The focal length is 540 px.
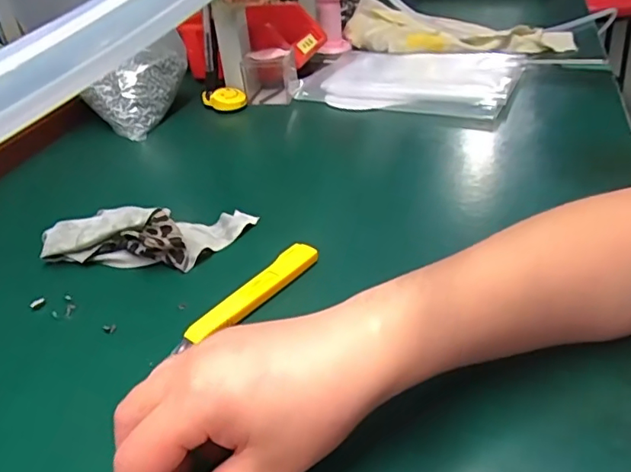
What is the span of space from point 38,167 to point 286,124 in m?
0.32

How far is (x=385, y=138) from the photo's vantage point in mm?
603

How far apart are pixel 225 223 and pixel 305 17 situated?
1.530 ft

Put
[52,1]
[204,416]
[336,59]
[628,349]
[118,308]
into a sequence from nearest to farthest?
[204,416] < [628,349] < [118,308] < [52,1] < [336,59]

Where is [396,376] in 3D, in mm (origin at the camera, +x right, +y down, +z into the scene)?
(35, 61, 235)

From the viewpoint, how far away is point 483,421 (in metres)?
0.27

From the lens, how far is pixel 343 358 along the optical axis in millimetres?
231

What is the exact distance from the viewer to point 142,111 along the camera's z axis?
64.0 cm

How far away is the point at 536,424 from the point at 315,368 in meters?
0.13

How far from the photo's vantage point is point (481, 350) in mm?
265

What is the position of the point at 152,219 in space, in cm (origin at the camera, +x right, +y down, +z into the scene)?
(-12.6, -1.3, 41.7)

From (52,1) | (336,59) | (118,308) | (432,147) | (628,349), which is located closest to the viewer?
(628,349)

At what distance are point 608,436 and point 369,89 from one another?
0.48 m

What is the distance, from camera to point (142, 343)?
36.3cm

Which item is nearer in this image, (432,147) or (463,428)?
(463,428)

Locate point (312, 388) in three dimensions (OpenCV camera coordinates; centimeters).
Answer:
(-0.1, 6.3, 22.3)

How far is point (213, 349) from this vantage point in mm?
236

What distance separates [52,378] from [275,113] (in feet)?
1.40

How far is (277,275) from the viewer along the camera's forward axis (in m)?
0.38

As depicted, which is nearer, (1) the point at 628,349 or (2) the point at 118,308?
(1) the point at 628,349

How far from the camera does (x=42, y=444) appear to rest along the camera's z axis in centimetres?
32.4

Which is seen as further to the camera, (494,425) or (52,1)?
(52,1)

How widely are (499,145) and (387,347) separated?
1.152 ft
